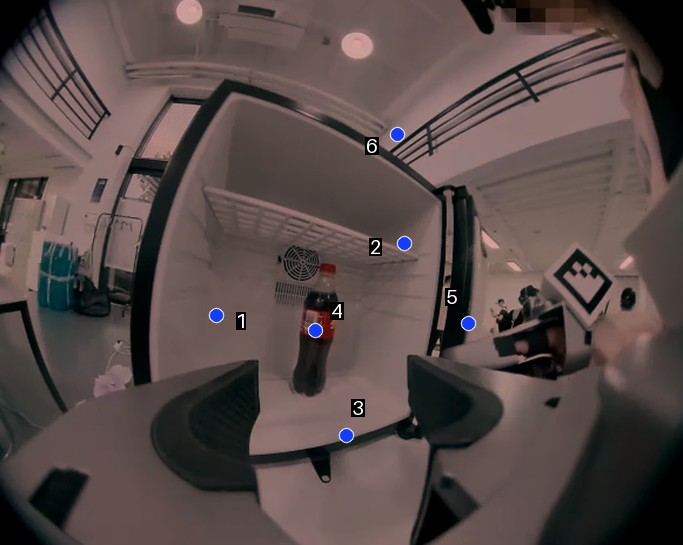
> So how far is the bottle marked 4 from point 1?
In the real scene, the bottle marked 4 and point 1 are separated by 204 millimetres, point to point.
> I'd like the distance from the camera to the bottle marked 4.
The camera is separated from the bottle marked 4 by 289 millimetres.
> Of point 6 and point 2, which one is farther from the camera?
Between point 2 and point 6, the more distant from the lens is point 6.
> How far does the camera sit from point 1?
The camera is separated from point 1 by 302 millimetres.
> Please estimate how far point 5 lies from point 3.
The real-world distance between point 5 and point 3 is approximately 275 millimetres.
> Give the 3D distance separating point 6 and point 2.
In the real scene, point 6 and point 2 are separated by 4033 millimetres, point to point.
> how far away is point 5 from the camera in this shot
From where the picture was taken, point 5 is about 254 millimetres away.
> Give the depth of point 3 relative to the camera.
From the lens, point 3 is about 227 millimetres away.
